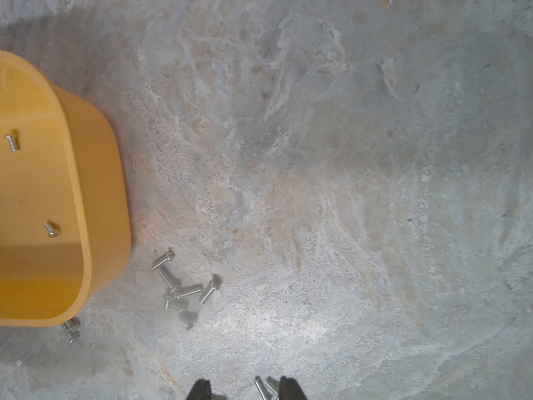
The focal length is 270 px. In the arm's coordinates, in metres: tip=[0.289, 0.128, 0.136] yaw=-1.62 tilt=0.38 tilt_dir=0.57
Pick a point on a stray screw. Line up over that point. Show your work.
Stray screw: at (257, 380)
Going straight down, the gripper lands at: (282, 278)
Offset right in the image ≈ -0.020 m
Offset up in the image ≈ -0.087 m
Image right, in the arm's axes = (cos(yaw), sin(yaw)) = (cos(-1.62), sin(-1.62)) = (-0.049, -0.999)
Image up, in the arm's axes = (-sin(yaw), cos(yaw)) = (0.999, -0.049)
Move = offset right * image right + offset up * image up = -0.020 * (-0.049, -0.999) + (-0.087) * (0.999, -0.049) = (-0.086, 0.024) m
Goal = tip + move = (0.289, 0.128) + (-0.086, 0.024) = (0.203, 0.152) m
Length of the move = sqrt((-0.086)^2 + 0.024^2) = 0.089 m
Lined up before the move (within 0.02 m)? 0.089 >= 0.02, so no
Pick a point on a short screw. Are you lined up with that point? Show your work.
Short screw: at (212, 286)
Going straight down, the gripper lands at: (282, 278)
Offset right in the image ≈ -0.058 m
Offset up in the image ≈ -0.009 m
Image right, in the arm's axes = (cos(yaw), sin(yaw)) = (cos(-1.62), sin(-1.62)) = (-0.049, -0.999)
Image up, in the arm's axes = (-sin(yaw), cos(yaw)) = (0.999, -0.049)
Move = offset right * image right + offset up * image up = -0.058 * (-0.049, -0.999) + (-0.009) * (0.999, -0.049) = (-0.006, 0.058) m
Goal = tip + move = (0.289, 0.128) + (-0.006, 0.058) = (0.283, 0.186) m
Length of the move = sqrt((-0.006)^2 + 0.058^2) = 0.058 m
Lined up (within 0.02 m)? 0.058 >= 0.02, so no
